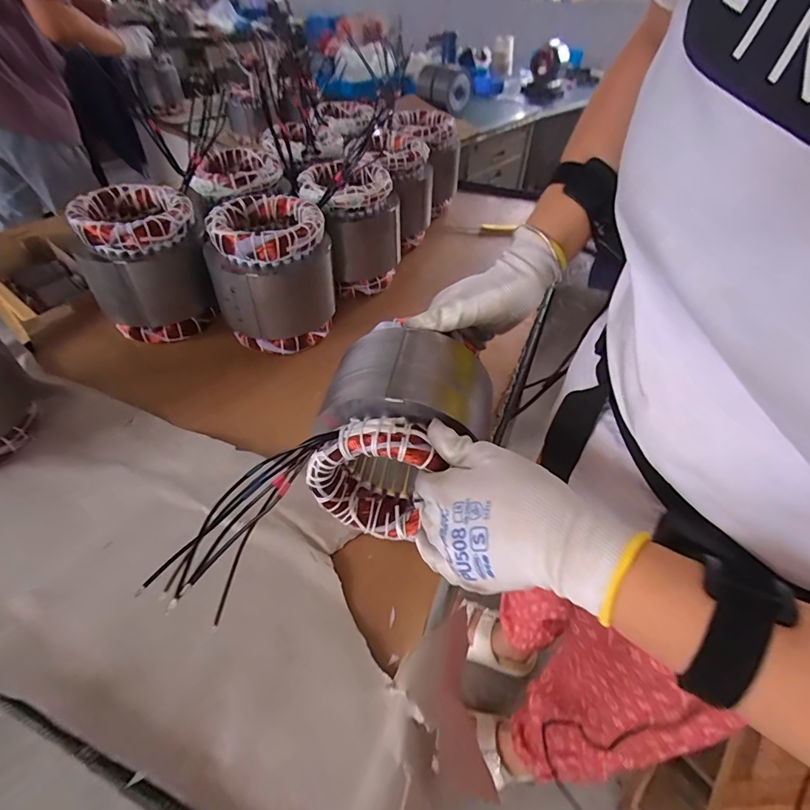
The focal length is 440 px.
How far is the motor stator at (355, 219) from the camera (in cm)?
66.0
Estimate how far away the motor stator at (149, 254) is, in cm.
58.6
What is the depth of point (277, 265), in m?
0.505
